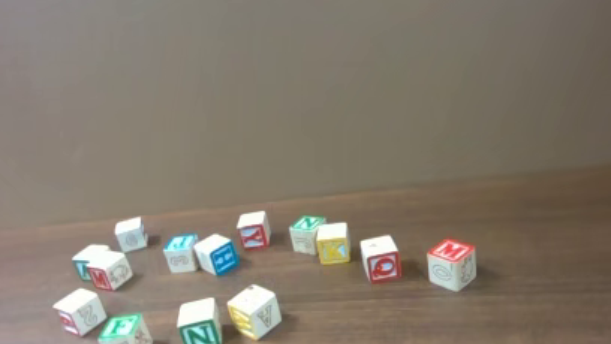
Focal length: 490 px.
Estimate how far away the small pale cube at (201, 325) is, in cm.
40.6
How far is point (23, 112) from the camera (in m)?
0.644
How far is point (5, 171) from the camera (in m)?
0.692
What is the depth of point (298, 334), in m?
0.395
